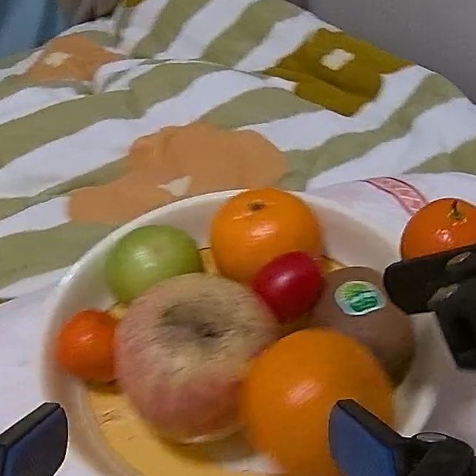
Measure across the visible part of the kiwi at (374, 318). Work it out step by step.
Actual size ≈ 5.3 cm
Edge pixels: (324, 283), (415, 347)
Apparent size = sqrt((415 - 324)^2 + (347 - 283)^2) = 111 px
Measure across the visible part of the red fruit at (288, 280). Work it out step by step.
Actual size ≈ 2.9 cm
Edge pixels: (272, 261), (311, 308)
Apparent size = sqrt((311 - 272)^2 + (308 - 261)^2) = 61 px
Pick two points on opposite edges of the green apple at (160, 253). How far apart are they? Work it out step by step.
Actual size ≈ 5.0 cm
Edge pixels: (105, 276), (193, 240)
Apparent size = sqrt((193 - 105)^2 + (276 - 240)^2) = 95 px
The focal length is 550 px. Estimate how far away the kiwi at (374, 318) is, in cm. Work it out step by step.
Distance = focal length * actual size / apparent size = 550 * 5.3 / 111 = 26.3 cm
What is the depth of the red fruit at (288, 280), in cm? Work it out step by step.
Distance = focal length * actual size / apparent size = 550 * 2.9 / 61 = 26.1 cm
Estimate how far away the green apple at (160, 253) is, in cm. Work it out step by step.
Distance = focal length * actual size / apparent size = 550 * 5.0 / 95 = 28.9 cm
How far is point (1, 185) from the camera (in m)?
0.767
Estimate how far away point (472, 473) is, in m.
0.091
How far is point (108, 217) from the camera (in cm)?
68.3
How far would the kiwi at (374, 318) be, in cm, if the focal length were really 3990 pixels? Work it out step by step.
Distance = focal length * actual size / apparent size = 3990 * 5.3 / 111 = 190.5 cm
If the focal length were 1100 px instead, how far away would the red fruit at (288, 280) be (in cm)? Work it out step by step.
Distance = focal length * actual size / apparent size = 1100 * 2.9 / 61 = 52.3 cm
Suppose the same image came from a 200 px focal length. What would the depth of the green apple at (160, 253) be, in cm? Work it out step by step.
Distance = focal length * actual size / apparent size = 200 * 5.0 / 95 = 10.5 cm
